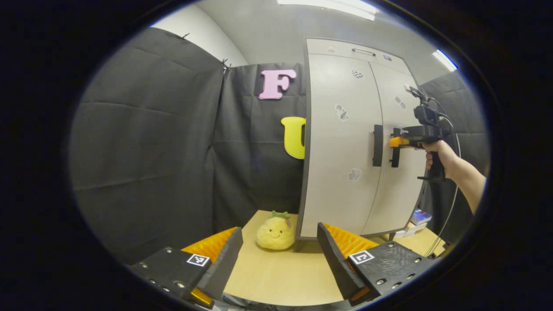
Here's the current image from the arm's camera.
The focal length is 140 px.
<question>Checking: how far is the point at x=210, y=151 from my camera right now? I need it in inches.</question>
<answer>It's roughly 39.1in from the lens.</answer>
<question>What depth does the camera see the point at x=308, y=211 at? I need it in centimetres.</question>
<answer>Roughly 46.1cm.</answer>
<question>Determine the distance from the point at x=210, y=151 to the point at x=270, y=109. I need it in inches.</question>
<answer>Roughly 23.0in.</answer>
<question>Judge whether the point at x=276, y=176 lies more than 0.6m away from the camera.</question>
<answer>Yes.</answer>
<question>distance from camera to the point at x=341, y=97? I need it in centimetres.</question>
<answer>That's 41.4cm.</answer>
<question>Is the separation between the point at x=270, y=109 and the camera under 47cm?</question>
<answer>No.</answer>
